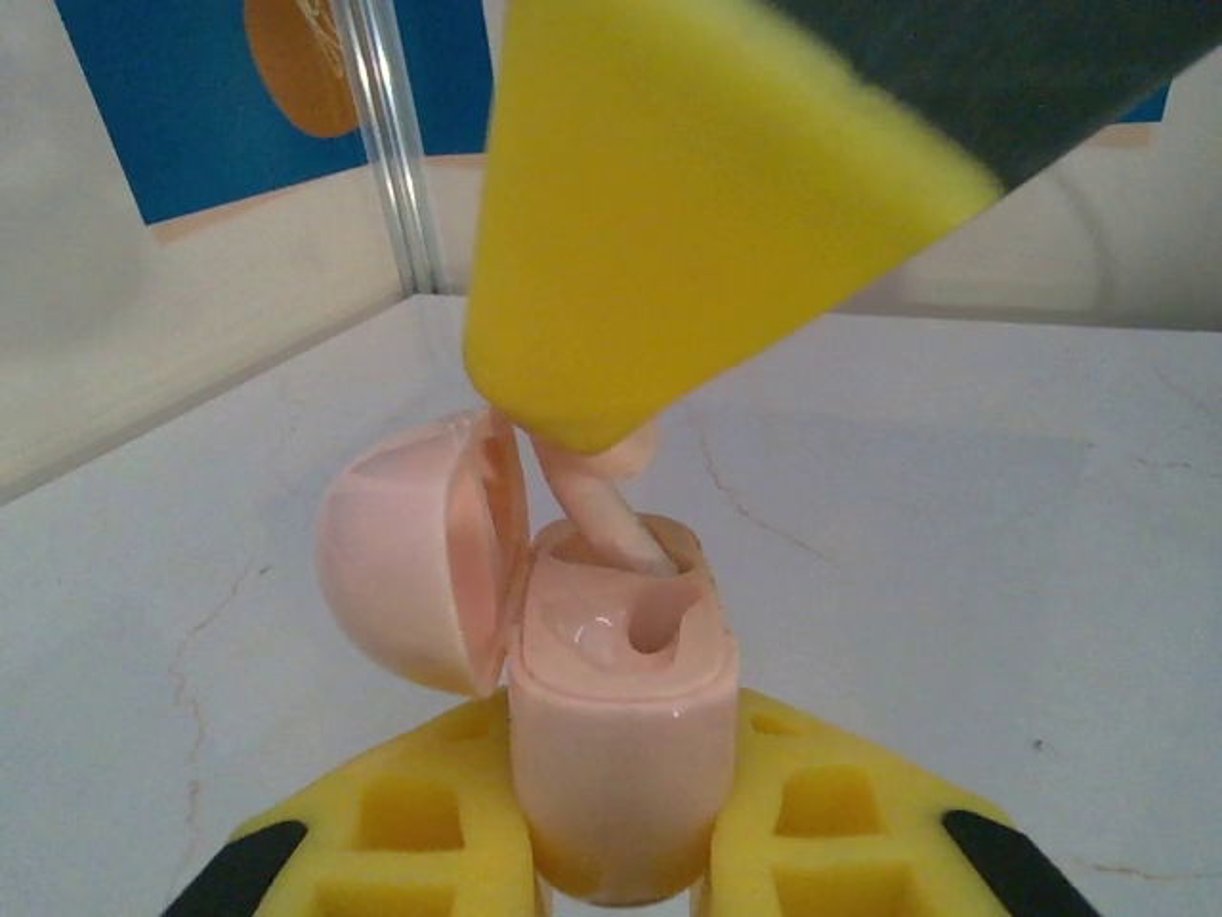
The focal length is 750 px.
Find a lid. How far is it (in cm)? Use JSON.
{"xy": [422, 530], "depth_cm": 6.3}
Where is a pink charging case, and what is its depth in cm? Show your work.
Pixel: (440, 583)
Endpoints: (401, 436), (713, 823)
Size in pixels = √((713 - 401)² + (823 - 436)²) = 497 px
Physical size ≈ 4.6 cm
Distance = focal length × physical size / size in pixels = 750 × 4.6 / 497 = 6.9 cm
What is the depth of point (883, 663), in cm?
27.7
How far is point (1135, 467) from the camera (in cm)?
36.9
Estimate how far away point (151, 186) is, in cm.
55.5
